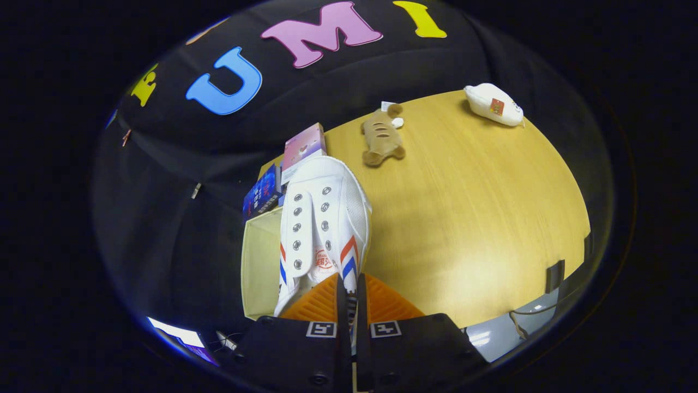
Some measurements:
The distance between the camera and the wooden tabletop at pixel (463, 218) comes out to 32.9 centimeters.
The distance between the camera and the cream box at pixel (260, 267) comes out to 36.4 centimeters.
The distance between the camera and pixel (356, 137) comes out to 62.6 centimeters.
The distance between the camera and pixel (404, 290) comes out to 31.3 centimeters.
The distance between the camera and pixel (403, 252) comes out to 35.8 centimeters.
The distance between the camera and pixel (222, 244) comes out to 85.0 centimeters.
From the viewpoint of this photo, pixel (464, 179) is 36.6 centimeters away.
